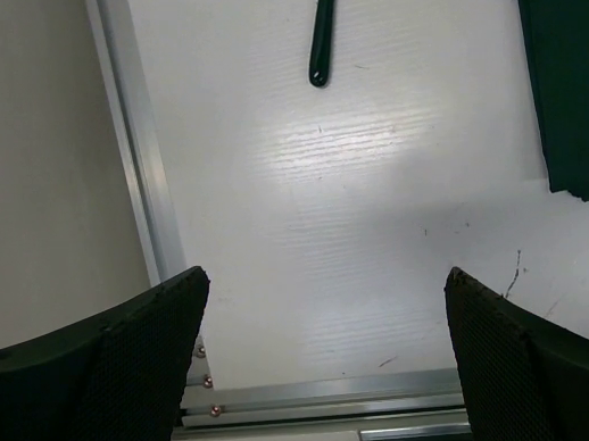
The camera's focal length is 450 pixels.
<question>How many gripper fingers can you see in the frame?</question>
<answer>There are two gripper fingers in view.</answer>
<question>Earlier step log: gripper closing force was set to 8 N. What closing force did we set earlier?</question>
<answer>8 N</answer>
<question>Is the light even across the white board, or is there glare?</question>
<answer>Uneven, with a patch of glare.</answer>
<question>Compared with the jaws, is the metal rail seen at (137, 175) on the left or the right? Return JSON.</question>
<answer>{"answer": "left"}</answer>
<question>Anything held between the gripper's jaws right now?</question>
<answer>No, the jaws are open with nothing between them.</answer>
